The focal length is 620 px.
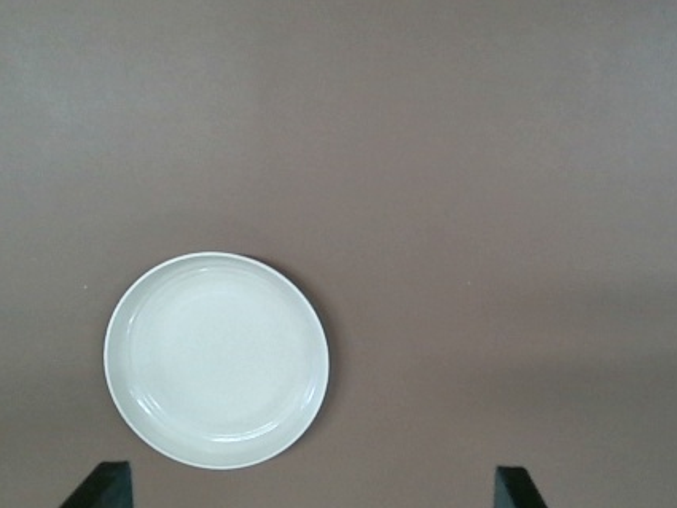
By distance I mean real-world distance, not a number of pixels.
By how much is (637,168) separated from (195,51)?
0.398 meters

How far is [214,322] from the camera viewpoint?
563 mm

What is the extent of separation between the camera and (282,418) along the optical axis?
571 mm

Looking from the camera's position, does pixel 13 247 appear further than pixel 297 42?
Yes

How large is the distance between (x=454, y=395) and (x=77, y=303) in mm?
357

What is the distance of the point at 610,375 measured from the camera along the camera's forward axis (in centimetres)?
55.8

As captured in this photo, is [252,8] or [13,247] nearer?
[252,8]

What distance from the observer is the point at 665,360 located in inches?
21.80

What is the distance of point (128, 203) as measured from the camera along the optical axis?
21.82 inches

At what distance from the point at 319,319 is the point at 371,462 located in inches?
5.81

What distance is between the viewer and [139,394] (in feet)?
1.873

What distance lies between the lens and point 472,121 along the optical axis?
20.88 inches

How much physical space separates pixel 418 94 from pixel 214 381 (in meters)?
0.316

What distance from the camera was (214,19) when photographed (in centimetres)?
52.8

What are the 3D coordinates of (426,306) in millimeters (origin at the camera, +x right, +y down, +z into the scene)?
(79, 47, 556)

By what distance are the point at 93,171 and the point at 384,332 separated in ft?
0.974

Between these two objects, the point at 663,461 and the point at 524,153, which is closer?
the point at 524,153

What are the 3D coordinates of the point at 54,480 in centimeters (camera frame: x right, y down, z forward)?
(-27.2, 21.8, 59.8)

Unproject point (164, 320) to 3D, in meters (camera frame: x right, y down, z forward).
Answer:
(-0.157, 0.061, 0.564)

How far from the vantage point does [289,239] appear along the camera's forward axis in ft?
1.813

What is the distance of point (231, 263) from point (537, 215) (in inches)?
10.73
